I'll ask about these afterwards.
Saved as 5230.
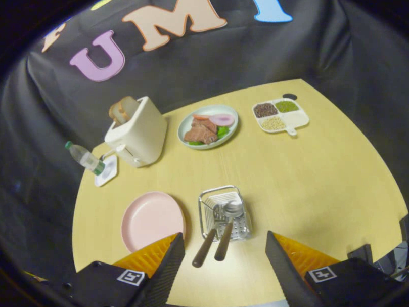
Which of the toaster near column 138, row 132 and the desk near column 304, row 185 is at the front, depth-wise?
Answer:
The desk.
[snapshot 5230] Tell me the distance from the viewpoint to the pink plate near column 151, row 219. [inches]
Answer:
Around 15.2 inches.
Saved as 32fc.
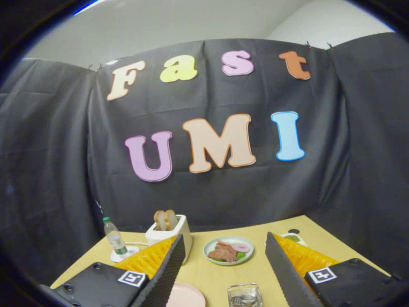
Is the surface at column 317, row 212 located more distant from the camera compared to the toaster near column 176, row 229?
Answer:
Yes.
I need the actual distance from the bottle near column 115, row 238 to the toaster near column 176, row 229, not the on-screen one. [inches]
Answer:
Around 10.5 inches.
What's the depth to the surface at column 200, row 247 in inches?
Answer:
Around 24.0 inches.
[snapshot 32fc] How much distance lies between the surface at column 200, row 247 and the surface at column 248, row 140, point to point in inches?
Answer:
Around 26.0 inches.
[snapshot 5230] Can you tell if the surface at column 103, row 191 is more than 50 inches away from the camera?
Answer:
No.
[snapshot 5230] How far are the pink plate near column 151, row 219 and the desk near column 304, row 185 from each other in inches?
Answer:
Around 15.4 inches.
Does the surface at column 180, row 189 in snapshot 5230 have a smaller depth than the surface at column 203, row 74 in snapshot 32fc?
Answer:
Yes.
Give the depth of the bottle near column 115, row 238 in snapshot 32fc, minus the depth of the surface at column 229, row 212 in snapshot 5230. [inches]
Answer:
7.6 inches.
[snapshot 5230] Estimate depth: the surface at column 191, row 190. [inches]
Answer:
Around 16.3 inches.
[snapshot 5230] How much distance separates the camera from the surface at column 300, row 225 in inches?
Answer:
Around 10.2 inches.
